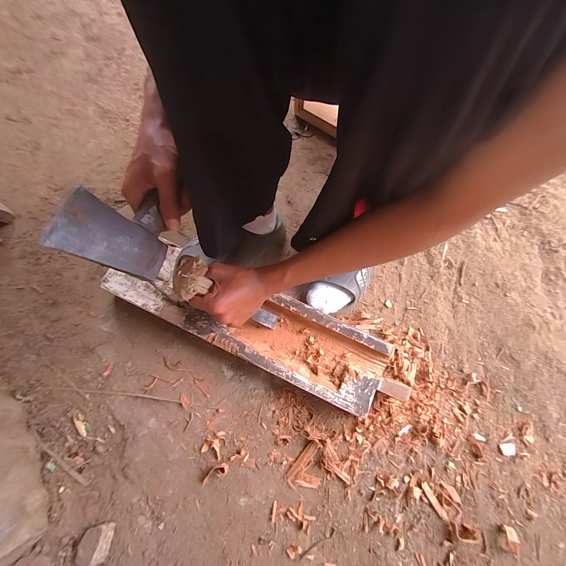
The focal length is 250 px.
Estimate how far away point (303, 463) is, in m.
0.44
